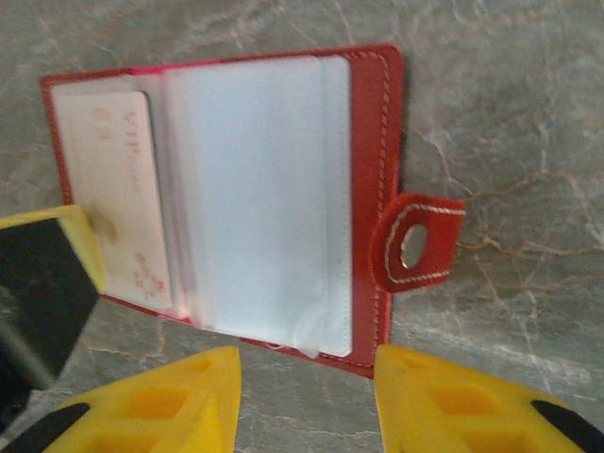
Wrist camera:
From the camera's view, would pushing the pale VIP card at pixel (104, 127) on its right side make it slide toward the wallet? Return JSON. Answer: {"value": "no"}
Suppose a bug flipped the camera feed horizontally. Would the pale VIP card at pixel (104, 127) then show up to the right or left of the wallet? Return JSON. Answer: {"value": "right"}
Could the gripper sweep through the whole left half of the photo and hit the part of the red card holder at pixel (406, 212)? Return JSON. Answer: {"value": "no"}
